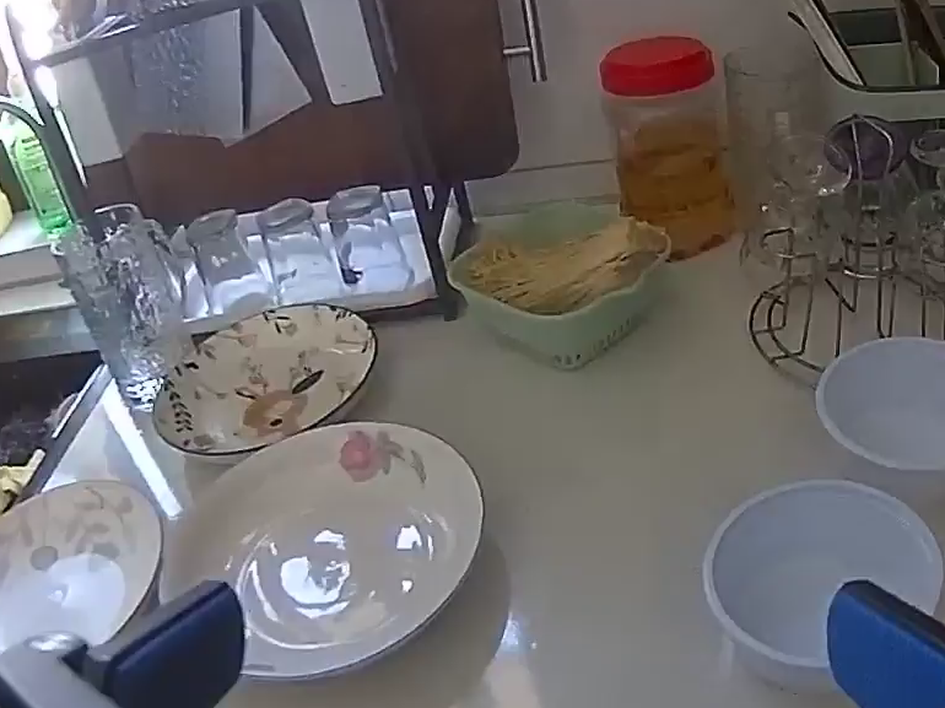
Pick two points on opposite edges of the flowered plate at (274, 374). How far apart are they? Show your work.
Physical size: about 18.5 cm
Edges: (155, 424), (374, 333)
Size in the image = sqrt((374 - 155)^2 + (424 - 333)^2) = 237 px
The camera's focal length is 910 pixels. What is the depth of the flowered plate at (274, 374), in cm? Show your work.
Depth = focal length * physical size / size in the image = 910 * 18.5 / 237 = 71.0 cm
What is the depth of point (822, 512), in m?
0.451
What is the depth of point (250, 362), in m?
0.715
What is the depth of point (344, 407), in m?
0.615
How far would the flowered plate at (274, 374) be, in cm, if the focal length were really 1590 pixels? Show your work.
Depth = focal length * physical size / size in the image = 1590 * 18.5 / 237 = 124.1 cm
